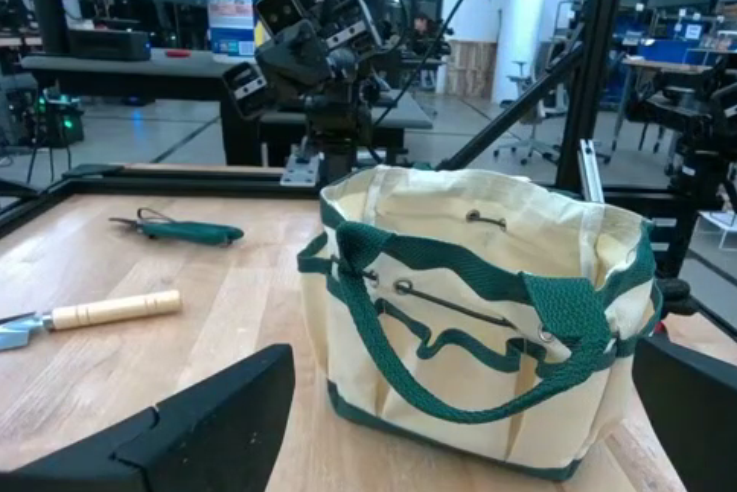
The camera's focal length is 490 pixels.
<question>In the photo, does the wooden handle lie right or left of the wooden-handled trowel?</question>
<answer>Right.</answer>
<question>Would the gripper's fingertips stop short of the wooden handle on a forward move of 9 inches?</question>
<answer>Yes.</answer>
